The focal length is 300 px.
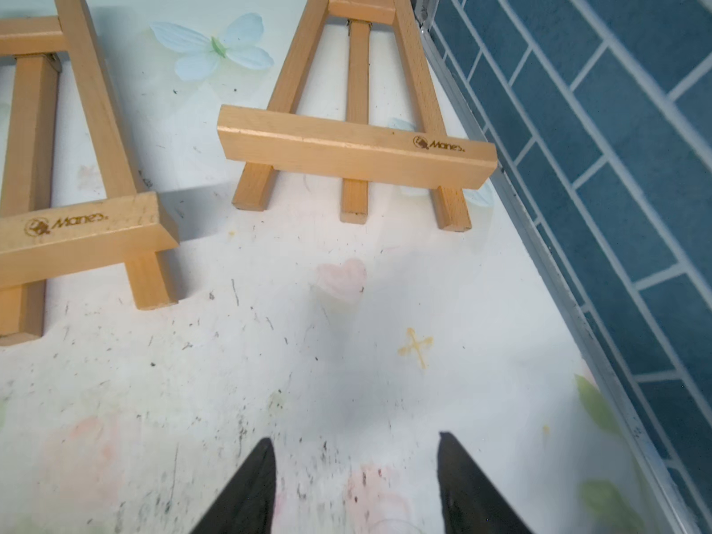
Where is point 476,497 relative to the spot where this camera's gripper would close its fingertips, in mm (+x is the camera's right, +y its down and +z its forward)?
(29, -5, -26)

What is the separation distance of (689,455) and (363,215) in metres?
0.300

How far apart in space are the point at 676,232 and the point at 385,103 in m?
0.250

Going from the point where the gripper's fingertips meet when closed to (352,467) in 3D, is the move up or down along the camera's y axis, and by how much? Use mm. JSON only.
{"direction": "down", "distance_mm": 55}

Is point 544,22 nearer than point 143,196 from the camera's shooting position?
No

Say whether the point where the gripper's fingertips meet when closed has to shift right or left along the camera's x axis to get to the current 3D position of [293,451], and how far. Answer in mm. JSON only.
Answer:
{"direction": "left", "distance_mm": 35}

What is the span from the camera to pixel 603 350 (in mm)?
271

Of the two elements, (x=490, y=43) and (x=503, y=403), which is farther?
(x=490, y=43)

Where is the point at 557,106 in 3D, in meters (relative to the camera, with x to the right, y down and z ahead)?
(0.184, -0.137, 0.285)

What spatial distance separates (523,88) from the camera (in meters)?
0.315

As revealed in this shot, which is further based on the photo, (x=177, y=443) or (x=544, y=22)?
(x=544, y=22)

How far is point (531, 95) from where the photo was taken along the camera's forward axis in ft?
1.008

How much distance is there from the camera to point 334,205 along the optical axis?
0.801ft

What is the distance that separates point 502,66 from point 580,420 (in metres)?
0.329

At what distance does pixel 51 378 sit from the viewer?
0.548 feet

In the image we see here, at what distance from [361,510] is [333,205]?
7.53 inches

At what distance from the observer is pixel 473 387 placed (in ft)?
0.661

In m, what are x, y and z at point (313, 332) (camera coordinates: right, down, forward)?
(-0.029, 0.042, 0.199)

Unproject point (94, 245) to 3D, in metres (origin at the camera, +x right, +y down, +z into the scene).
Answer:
(-0.143, -0.011, 0.160)

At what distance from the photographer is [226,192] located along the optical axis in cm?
23.4

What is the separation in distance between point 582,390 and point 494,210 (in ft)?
0.470

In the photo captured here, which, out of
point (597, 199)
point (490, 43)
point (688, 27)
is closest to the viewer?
point (688, 27)

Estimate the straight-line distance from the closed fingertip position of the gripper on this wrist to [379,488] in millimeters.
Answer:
100

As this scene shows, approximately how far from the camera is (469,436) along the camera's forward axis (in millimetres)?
188

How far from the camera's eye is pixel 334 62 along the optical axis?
31.6 cm

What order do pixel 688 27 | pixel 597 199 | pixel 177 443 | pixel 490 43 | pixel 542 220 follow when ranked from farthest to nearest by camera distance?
pixel 490 43, pixel 542 220, pixel 597 199, pixel 688 27, pixel 177 443
